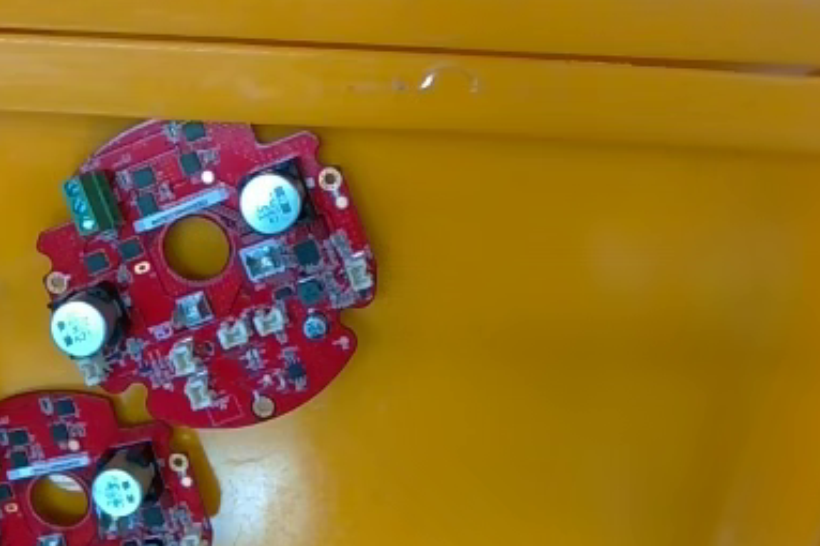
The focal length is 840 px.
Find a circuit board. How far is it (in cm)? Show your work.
Location: (294, 238)
Edges: (53, 267), (373, 283)
Size in pixels = √((373 − 53)² + (283 − 267)²) = 320 px
Actual size ≈ 9.2 cm
Depth = focal length × actual size ÷ size in pixels = 840 × 9.2 ÷ 320 = 24.1 cm
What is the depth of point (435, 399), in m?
0.263
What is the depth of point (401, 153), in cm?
23.3
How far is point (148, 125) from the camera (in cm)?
23.0
